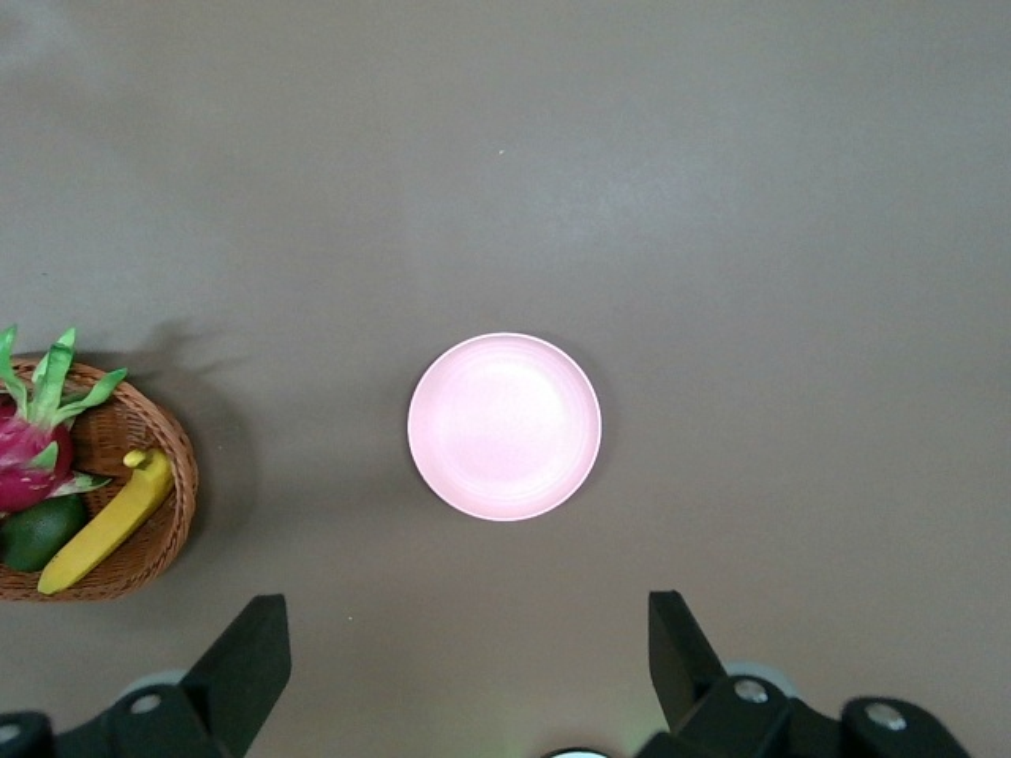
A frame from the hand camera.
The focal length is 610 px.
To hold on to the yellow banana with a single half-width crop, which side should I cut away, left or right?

right

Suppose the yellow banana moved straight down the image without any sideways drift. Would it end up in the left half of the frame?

yes

